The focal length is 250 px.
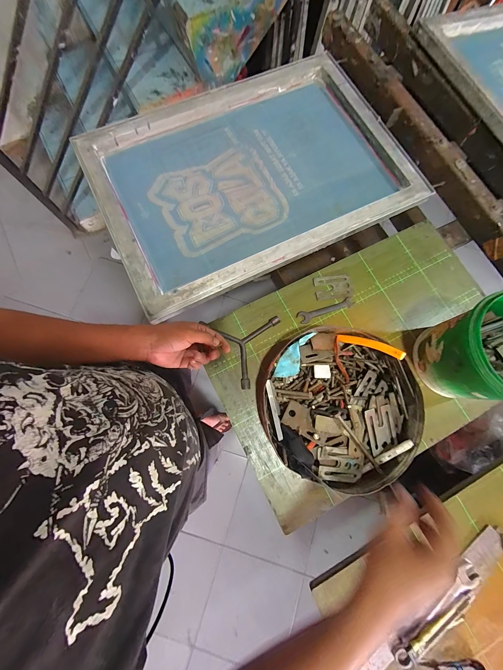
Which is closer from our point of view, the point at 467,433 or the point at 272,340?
the point at 272,340

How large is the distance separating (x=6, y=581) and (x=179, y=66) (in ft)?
5.42

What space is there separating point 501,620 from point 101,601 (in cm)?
63.6

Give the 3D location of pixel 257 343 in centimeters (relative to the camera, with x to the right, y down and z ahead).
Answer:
(1.2, 1.8, 50.7)

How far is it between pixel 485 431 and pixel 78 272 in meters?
2.11

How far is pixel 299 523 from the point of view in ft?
1.43

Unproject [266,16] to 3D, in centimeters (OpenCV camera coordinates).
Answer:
(5.9, -125.5, 100.1)

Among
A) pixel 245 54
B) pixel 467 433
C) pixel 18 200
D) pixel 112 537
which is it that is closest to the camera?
pixel 112 537

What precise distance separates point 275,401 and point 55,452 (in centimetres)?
30.2

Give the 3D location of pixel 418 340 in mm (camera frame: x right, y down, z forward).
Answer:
(334, 10, 510)

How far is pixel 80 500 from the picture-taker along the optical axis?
0.20 m

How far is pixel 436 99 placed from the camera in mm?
647

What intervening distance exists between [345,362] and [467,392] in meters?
0.19

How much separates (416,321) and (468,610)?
1.630 feet

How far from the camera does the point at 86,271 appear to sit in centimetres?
158.2

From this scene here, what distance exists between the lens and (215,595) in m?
1.23

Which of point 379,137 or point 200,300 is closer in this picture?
point 200,300

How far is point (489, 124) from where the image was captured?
1.890 feet

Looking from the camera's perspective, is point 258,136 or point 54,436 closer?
point 54,436

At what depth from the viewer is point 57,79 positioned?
1.30 m

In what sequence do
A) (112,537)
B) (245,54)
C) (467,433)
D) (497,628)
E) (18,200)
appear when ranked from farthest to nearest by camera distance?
(18,200), (245,54), (467,433), (497,628), (112,537)

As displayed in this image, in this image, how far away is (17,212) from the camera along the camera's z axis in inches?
55.68

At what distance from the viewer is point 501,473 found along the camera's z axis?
46.3 cm
